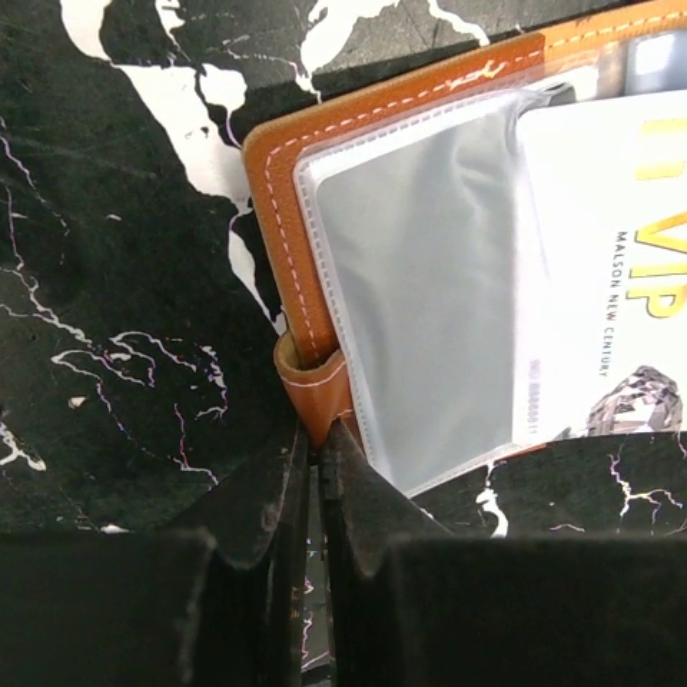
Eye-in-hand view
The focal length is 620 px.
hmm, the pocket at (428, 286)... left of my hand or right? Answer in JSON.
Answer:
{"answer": "right"}
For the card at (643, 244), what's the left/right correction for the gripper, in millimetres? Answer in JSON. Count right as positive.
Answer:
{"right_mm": 68}
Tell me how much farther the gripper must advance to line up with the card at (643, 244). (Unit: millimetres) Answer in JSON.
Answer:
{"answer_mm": 15}
